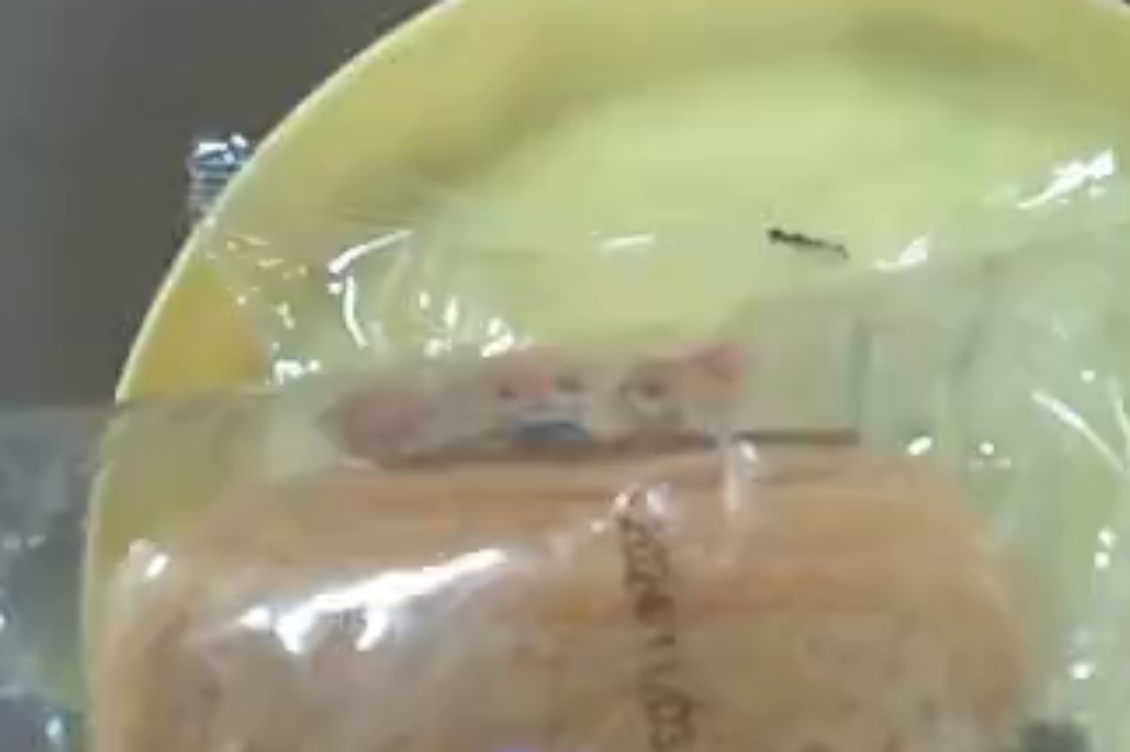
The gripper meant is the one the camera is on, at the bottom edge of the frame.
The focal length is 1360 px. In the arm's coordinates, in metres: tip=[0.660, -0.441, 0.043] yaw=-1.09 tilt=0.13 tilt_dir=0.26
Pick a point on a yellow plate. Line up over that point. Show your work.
Yellow plate: pixel (778, 68)
Going straight down, the gripper lands at: (637, 746)
Gap right in the image ≈ 0.019 m
Gap up in the image ≈ 0.084 m
Image right, in the arm's axes = (cos(yaw), sin(yaw)) = (cos(-1.09), sin(-1.09)) = (0.462, -0.887)
Image up, in the arm's axes = (-sin(yaw), cos(yaw)) = (0.887, 0.462)
Move = gap right × image right + gap up × image up = 0.019 × (0.462, -0.887) + 0.084 × (0.887, 0.462) = (0.083, 0.022) m
Target = tip + move = (0.660, -0.441) + (0.083, 0.022) = (0.743, -0.419) m
Length of the move = √(0.083² + 0.022²) = 0.086 m
Already lined up (within 0.02 m)? 0.086 ≥ 0.02, so no
